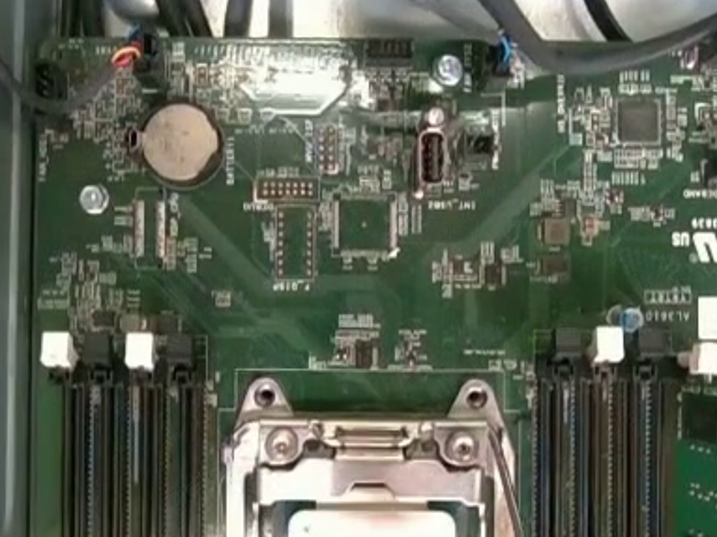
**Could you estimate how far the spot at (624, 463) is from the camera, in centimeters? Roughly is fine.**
19

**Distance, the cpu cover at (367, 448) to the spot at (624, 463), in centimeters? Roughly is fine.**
7

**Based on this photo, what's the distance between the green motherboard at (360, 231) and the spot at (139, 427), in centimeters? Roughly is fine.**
8

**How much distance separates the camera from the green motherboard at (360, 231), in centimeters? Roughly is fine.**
20

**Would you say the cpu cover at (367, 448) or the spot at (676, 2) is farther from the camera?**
spot at (676, 2)

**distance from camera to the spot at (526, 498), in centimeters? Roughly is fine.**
19

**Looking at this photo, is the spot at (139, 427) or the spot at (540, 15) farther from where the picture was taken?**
spot at (540, 15)

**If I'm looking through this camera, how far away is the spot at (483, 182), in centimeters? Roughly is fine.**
20

